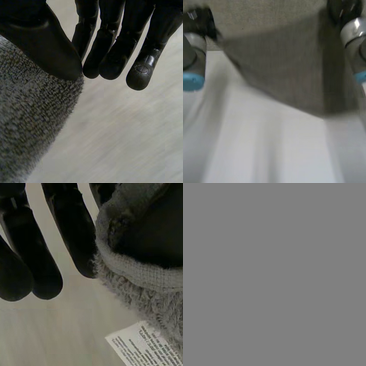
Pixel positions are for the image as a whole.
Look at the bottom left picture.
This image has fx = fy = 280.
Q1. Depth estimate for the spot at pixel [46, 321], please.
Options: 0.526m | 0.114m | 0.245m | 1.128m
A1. 0.526m

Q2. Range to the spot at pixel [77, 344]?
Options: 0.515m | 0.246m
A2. 0.515m

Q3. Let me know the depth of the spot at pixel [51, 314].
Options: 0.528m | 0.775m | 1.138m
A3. 0.528m

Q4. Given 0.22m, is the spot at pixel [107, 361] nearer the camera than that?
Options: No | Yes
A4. No

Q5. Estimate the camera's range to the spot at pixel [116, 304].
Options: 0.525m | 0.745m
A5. 0.525m

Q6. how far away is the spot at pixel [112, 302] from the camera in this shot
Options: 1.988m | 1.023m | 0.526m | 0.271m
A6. 0.526m

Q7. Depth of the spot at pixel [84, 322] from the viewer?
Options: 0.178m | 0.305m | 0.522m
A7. 0.522m

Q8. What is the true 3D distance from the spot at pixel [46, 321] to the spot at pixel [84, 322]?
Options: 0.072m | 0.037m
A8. 0.072m

